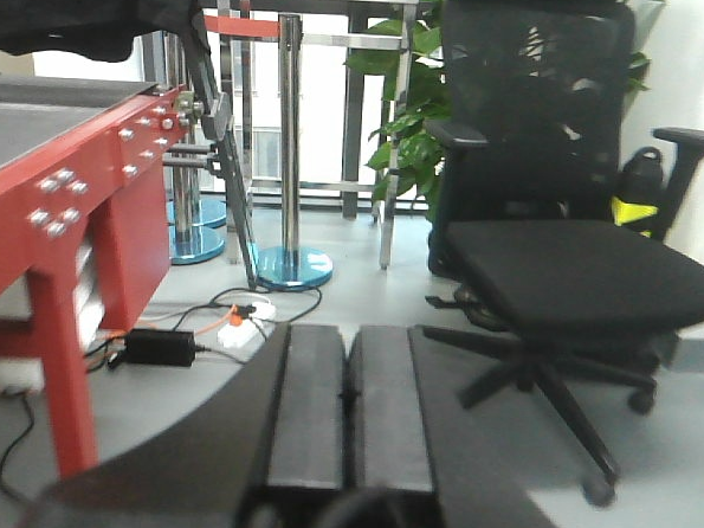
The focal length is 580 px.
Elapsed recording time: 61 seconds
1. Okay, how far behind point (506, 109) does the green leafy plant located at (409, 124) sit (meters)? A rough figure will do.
Around 0.3 m
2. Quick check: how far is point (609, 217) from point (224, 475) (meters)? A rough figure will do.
Around 1.6 m
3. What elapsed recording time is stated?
The stated elapsed recording time is 61 seconds.
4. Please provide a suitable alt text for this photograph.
A low view of an indoor workspace with a black office chair, a red metal frame and a leafy plant by the windows.
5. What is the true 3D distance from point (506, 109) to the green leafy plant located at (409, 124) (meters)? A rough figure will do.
Around 0.4 m
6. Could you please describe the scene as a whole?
The photograph shows a bright indoor space with a grey floor, seen from low down with dark gripper fingers in the foreground. A red bolted frame stands on the left and a black office chair on the right, with cables and a power strip on the floor between them. Metal posts on round blue bases and a green plant stand near the windows in the background.
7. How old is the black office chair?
The photograph cannot show its age.
